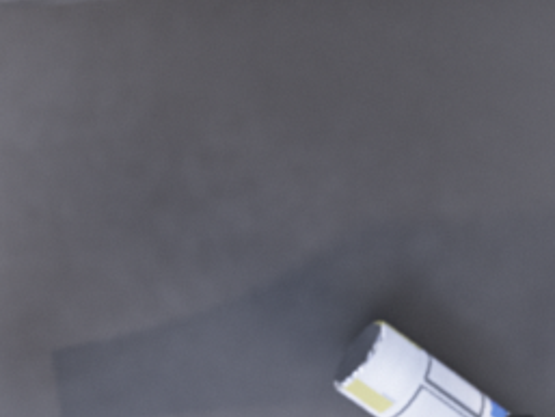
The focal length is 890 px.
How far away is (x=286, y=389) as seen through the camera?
0.123m

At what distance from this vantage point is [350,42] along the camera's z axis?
0.107 metres

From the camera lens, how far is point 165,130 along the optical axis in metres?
0.113

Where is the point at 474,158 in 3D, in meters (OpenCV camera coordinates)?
(0.024, -0.006, 0.110)

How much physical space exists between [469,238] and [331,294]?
0.020 meters

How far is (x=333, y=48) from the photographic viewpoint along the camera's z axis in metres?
0.107

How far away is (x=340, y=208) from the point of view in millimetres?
114

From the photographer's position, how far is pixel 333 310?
119mm

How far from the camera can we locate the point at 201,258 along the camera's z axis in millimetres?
118

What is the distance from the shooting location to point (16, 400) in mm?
128

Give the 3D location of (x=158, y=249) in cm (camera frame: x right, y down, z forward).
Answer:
(-1.5, 0.5, 11.8)
